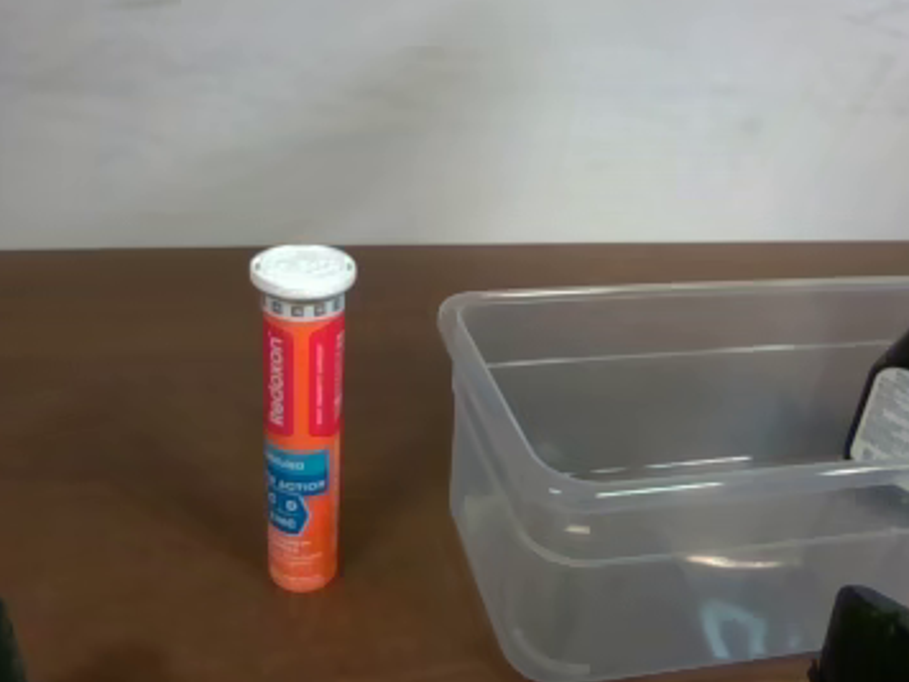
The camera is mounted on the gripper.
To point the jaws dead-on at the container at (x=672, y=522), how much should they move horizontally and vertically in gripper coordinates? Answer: 7.6 centimeters right and 9.1 centimeters down
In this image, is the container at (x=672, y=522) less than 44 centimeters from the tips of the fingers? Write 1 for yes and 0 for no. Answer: 1
